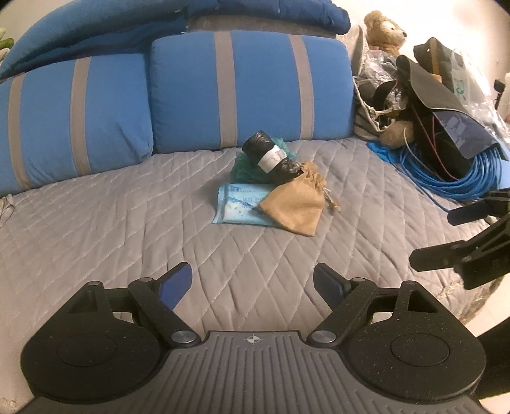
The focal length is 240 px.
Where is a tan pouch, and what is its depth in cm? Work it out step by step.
Pixel: (295, 204)
Opposite edges: (285, 183), (318, 219)
Span in the image = √((318 - 285)² + (219 - 183)²) = 49 px
Actual span ≈ 7.6 cm
Distance from the camera = focal length × actual span / span in the image = 240 × 7.6 / 49 = 37.2 cm
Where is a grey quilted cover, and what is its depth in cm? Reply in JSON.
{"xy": [117, 227], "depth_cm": 33.0}
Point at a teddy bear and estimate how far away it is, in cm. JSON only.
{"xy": [385, 35], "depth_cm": 65.0}
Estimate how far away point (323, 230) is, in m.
0.34
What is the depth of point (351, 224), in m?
0.34
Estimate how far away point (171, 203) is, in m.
0.39
